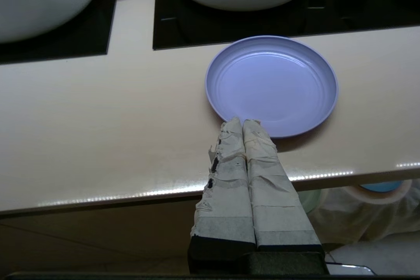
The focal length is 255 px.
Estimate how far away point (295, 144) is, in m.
0.36
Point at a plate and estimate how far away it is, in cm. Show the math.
Pixel: (270, 82)
Endpoints: (210, 63), (334, 108)
Span in pixels = sqrt((334 - 210)^2 + (108 - 63)^2) = 132 px
Physical span ≈ 19.4 cm
Depth = focal length * physical span / span in pixels = 255 * 19.4 / 132 = 37.5 cm
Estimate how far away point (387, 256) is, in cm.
109.8
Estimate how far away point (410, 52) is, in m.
0.44
